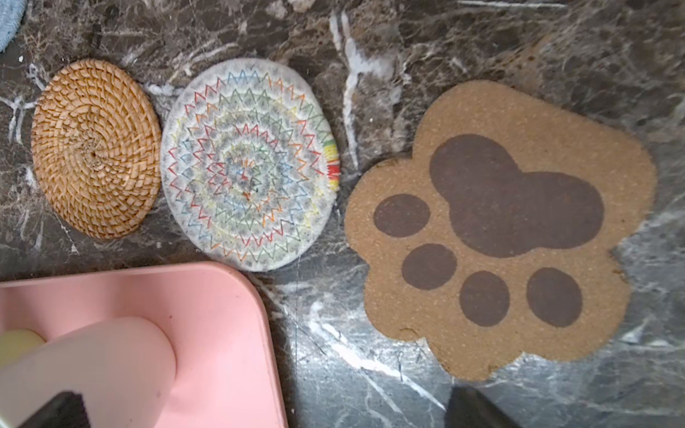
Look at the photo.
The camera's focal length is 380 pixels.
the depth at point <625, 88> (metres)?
0.172 metres

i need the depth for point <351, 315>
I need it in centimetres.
21.0 centimetres

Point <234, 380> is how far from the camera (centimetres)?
22.7 centimetres

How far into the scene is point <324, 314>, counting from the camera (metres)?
0.213 metres

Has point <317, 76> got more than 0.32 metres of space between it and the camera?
no

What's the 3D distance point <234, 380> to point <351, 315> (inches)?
3.4 inches

